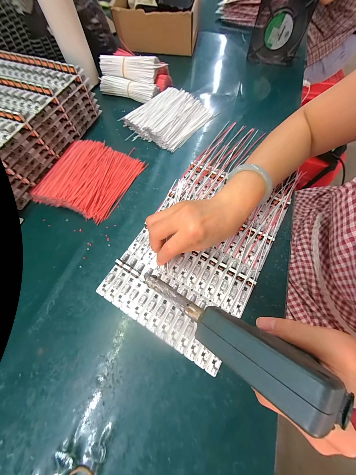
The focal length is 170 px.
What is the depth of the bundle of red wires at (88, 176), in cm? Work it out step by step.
Edges: (31, 195), (144, 164)
Actual span ~ 22.0 cm
Span in pixels = sqrt((144 - 31)**2 + (195 - 164)**2) = 117 px
Distance = focal length * actual span / span in pixels = 170 * 22.0 / 117 = 32.0 cm
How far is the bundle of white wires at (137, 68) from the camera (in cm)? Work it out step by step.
Edges: (99, 66), (167, 67)
Actual span ~ 16.1 cm
Span in pixels = sqrt((167 - 99)**2 + (67 - 66)**2) = 68 px
Distance = focal length * actual span / span in pixels = 170 * 16.1 / 68 = 40.3 cm
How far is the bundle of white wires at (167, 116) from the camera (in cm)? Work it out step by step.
Edges: (142, 139), (193, 95)
Actual span ~ 14.9 cm
Span in pixels = sqrt((193 - 142)**2 + (139 - 95)**2) = 67 px
Distance = focal length * actual span / span in pixels = 170 * 14.9 / 67 = 37.8 cm
